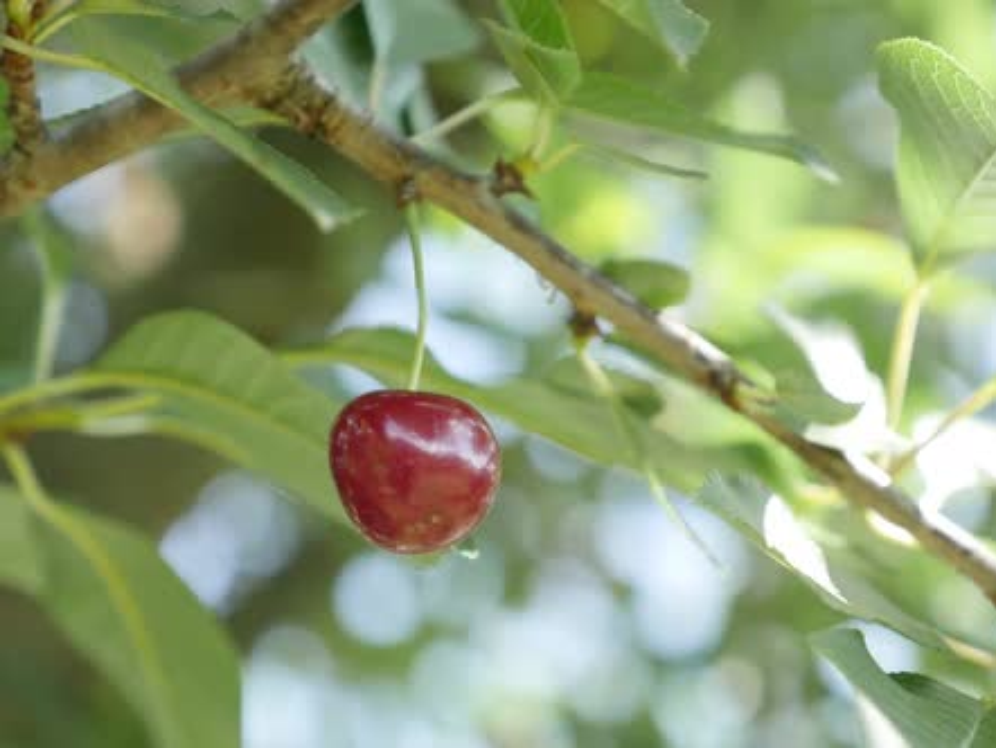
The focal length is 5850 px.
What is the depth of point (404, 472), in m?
0.70
